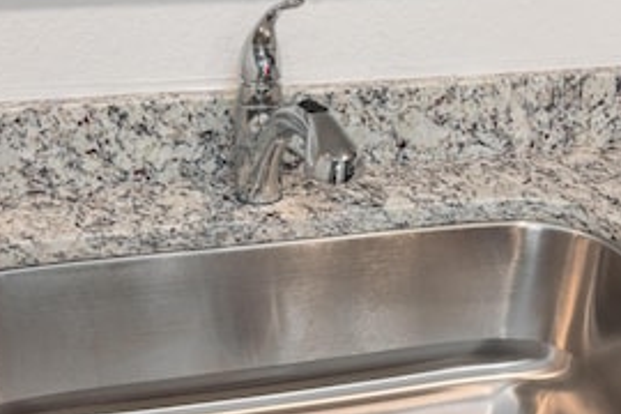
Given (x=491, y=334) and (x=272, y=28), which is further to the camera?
(x=491, y=334)

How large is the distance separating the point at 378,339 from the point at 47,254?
340 millimetres

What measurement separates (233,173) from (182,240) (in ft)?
0.28

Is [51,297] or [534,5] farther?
[534,5]

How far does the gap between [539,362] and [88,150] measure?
504mm

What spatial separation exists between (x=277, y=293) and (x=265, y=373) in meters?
0.09

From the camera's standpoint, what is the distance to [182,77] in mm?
834

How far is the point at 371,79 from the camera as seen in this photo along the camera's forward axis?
34.9 inches

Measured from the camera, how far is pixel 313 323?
33.4 inches

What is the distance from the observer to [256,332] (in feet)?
2.75

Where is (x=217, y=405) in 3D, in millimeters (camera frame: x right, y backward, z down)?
(-91, -826, 194)

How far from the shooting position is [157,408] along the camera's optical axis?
0.81 m

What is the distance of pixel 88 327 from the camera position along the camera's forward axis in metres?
0.79

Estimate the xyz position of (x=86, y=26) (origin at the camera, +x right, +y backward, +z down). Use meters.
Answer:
(-0.21, -0.79, -0.17)

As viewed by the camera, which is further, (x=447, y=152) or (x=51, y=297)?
(x=447, y=152)

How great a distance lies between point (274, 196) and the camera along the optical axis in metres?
0.81

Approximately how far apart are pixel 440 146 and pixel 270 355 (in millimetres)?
284

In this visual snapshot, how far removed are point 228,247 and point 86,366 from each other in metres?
0.18

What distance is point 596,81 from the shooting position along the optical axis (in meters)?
0.94

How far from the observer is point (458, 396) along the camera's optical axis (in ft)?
2.83

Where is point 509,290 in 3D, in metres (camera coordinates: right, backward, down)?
(0.20, -0.87, 0.09)
